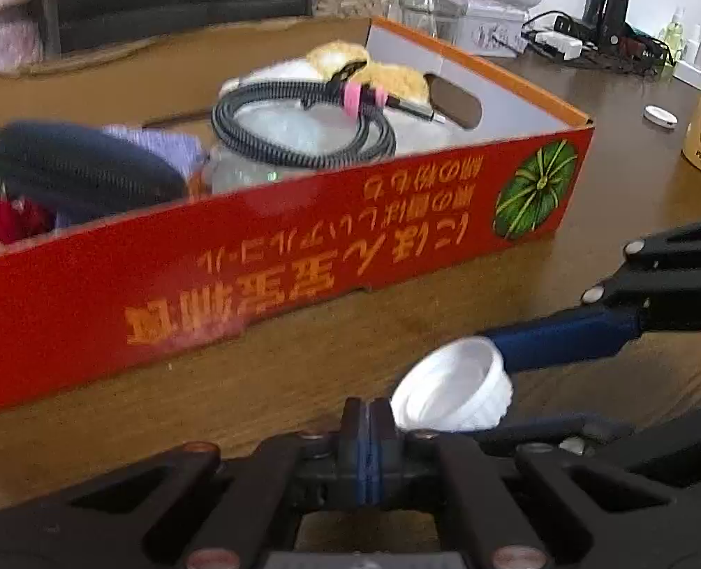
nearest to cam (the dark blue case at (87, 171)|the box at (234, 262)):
The dark blue case.
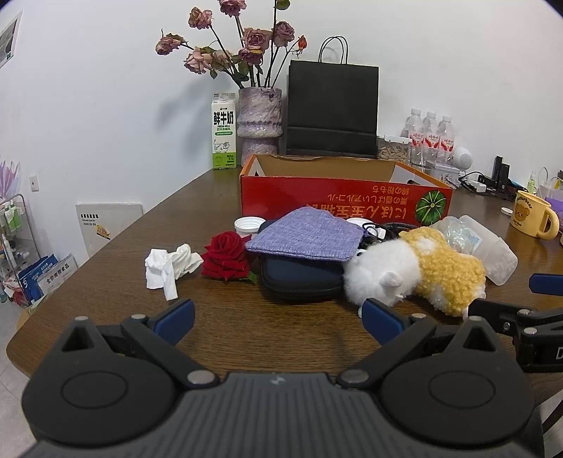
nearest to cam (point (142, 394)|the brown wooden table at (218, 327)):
Point (142, 394).
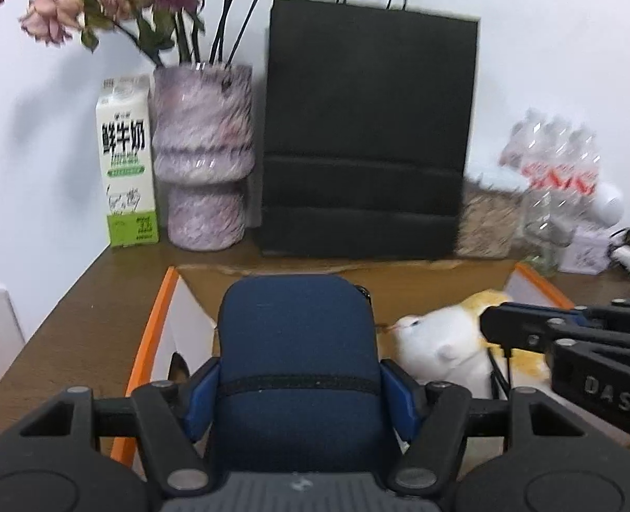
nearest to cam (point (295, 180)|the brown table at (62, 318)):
The brown table at (62, 318).
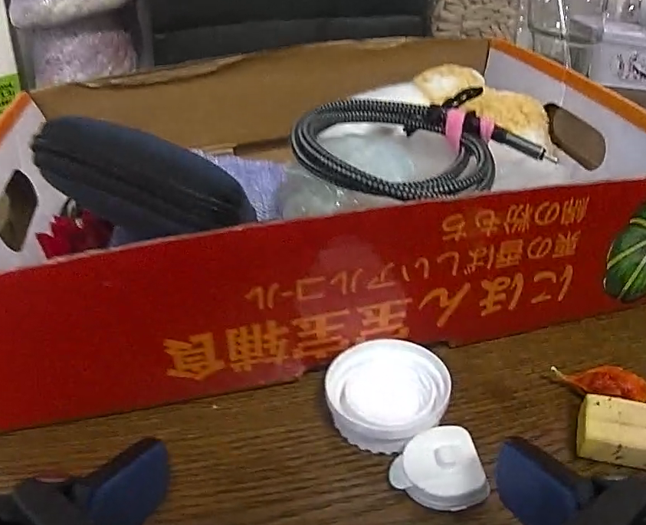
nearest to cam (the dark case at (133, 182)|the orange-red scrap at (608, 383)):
The dark case.
